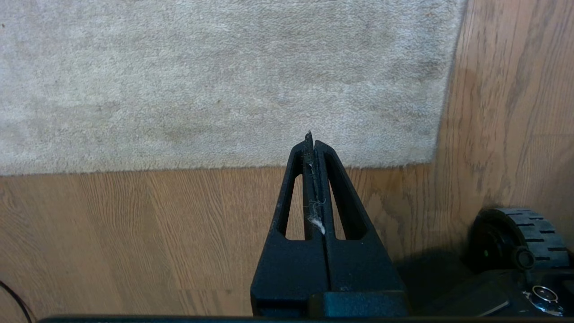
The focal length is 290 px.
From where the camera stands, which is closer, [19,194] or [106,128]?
[106,128]

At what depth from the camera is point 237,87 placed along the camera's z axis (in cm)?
43.5

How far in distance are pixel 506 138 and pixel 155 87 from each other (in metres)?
0.559

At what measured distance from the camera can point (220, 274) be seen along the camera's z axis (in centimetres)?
59.9

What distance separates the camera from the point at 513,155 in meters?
0.474

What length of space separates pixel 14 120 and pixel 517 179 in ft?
2.807

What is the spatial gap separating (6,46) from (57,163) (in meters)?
0.191

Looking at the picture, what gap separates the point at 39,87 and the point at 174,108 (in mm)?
217

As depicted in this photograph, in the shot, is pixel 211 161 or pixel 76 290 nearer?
pixel 211 161

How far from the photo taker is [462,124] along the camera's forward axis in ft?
1.500

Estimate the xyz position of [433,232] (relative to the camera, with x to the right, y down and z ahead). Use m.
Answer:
(0.275, 0.125, 0.542)

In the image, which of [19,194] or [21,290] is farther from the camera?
[21,290]

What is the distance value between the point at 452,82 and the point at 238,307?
0.596 metres

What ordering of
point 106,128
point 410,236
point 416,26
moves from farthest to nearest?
1. point 410,236
2. point 106,128
3. point 416,26

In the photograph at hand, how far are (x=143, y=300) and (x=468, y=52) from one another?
0.782m

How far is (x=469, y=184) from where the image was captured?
0.498 m

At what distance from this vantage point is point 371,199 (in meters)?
0.518

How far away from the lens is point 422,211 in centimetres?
52.5

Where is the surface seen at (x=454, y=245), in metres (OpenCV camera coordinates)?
(0.320, 0.151, 0.552)

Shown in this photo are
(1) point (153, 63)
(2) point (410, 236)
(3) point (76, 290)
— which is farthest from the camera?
(3) point (76, 290)

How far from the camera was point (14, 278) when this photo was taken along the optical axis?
0.646m

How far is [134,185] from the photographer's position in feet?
1.716

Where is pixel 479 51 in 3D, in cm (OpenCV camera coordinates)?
(27.6, -16.5, 41.2)
